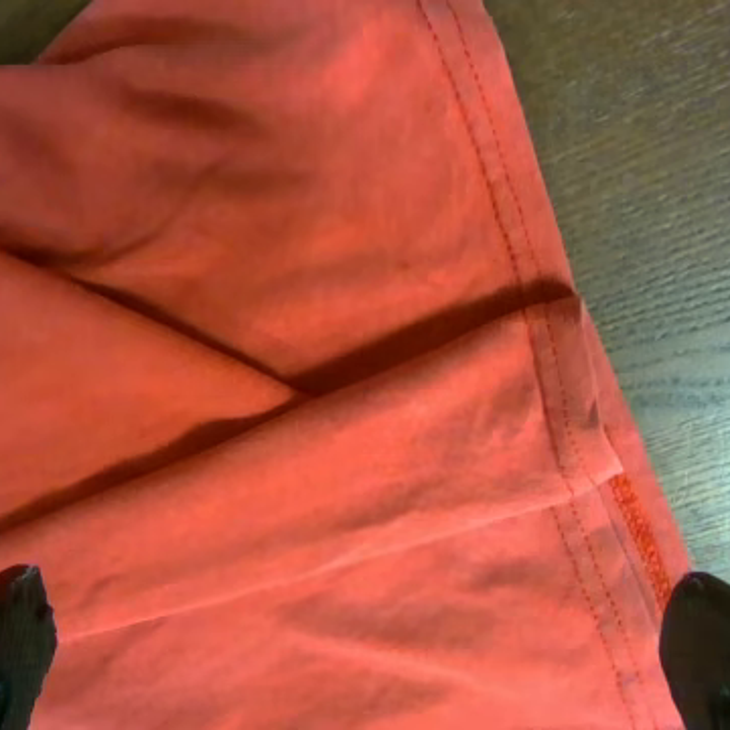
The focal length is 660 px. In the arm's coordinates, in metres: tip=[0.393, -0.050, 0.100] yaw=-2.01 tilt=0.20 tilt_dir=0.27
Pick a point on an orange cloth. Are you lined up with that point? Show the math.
Orange cloth: pixel (157, 341)
Spot straight below the gripper: (405, 384)
Error right in the image: about -0.077 m
Error up in the image: about 0.009 m
Image right, in the arm's axes = (cos(yaw), sin(yaw)) = (cos(-2.01), sin(-2.01)) = (-0.425, -0.905)
Image up, in the arm's axes = (-sin(yaw), cos(yaw)) = (0.905, -0.425)
Move = error right * image right + error up * image up = -0.077 * (-0.425, -0.905) + 0.009 * (0.905, -0.425) = (0.041, 0.066) m
Goal = tip + move = (0.393, -0.050) + (0.041, 0.066) = (0.434, 0.016) m
Distance to move = sqrt(0.041^2 + 0.066^2) = 0.078 m
Lined up (within 0.02 m)? 0.078 >= 0.02, so no
